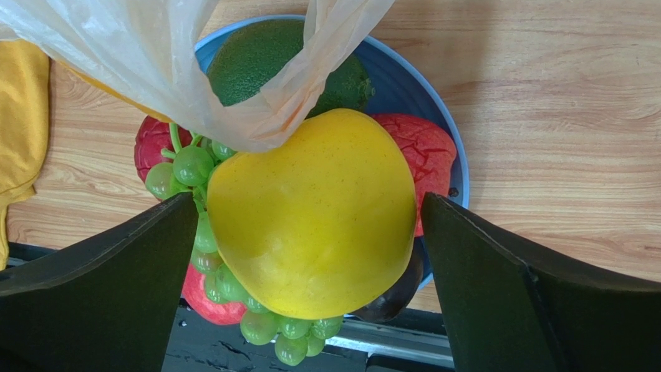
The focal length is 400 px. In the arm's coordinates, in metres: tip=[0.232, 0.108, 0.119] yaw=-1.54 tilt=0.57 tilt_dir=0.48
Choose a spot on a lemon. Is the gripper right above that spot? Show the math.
Lemon: pixel (313, 212)
Spot straight below the gripper: (307, 200)
Offset right in the picture ≈ 0.008 m
Offset up in the picture ≈ 0.009 m (as if seen from straight overhead; perspective puts the point's pixel below the landing spot)
Picture right, in the arm's axes = (cos(yaw), sin(yaw)) = (cos(-1.54), sin(-1.54)) = (0.031, -1.000)
Picture up, in the arm's axes = (-sin(yaw), cos(yaw)) = (1.000, 0.031)
Move = offset right * picture right + offset up * picture up = 0.008 * (0.031, -1.000) + 0.009 * (1.000, 0.031) = (0.009, -0.008) m
Goal = tip + move = (0.232, 0.108) + (0.009, -0.008) = (0.241, 0.100) m
Length of the move = sqrt(0.009^2 + (-0.008)^2) = 0.012 m
Lined up (within 0.02 m)? 0.012 < 0.02, so yes
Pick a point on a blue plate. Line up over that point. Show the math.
Blue plate: pixel (426, 103)
Spot straight below the gripper: (307, 200)
Offset right in the picture ≈ 0.040 m
Offset up in the picture ≈ 0.020 m
Picture right, in the arm's axes = (cos(yaw), sin(yaw)) = (cos(-1.54), sin(-1.54)) = (0.031, -1.000)
Picture up, in the arm's axes = (-sin(yaw), cos(yaw)) = (1.000, 0.031)
Move = offset right * picture right + offset up * picture up = 0.040 * (0.031, -1.000) + 0.020 * (1.000, 0.031) = (0.021, -0.039) m
Goal = tip + move = (0.232, 0.108) + (0.021, -0.039) = (0.253, 0.069) m
Length of the move = sqrt(0.021^2 + (-0.039)^2) = 0.044 m
Lined up before the move (within 0.02 m)? 0.044 >= 0.02, so no
